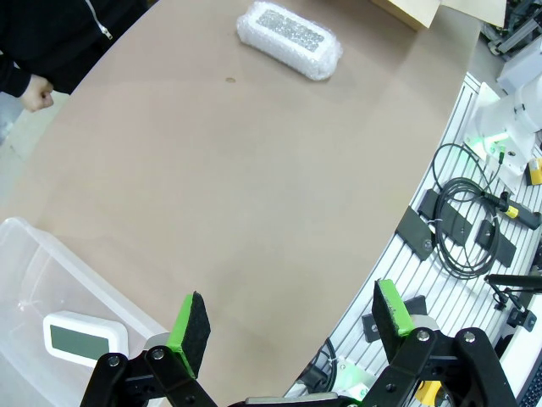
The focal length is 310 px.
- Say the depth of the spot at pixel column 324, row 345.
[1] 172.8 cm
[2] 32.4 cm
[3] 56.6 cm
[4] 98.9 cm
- [3] 56.6 cm
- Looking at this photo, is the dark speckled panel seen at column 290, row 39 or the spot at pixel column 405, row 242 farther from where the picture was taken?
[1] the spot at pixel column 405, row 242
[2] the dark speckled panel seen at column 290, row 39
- [1] the spot at pixel column 405, row 242
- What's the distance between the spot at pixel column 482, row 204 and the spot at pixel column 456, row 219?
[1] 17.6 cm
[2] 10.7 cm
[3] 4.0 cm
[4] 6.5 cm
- [2] 10.7 cm
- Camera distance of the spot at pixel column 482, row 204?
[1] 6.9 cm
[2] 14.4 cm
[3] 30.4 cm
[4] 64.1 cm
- [4] 64.1 cm
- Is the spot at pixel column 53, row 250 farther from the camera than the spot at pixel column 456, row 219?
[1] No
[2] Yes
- [1] No
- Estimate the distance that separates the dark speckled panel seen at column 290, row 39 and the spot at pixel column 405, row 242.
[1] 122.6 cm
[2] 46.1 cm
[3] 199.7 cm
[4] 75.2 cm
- [2] 46.1 cm
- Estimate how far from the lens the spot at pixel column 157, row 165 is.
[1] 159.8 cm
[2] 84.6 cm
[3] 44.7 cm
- [3] 44.7 cm
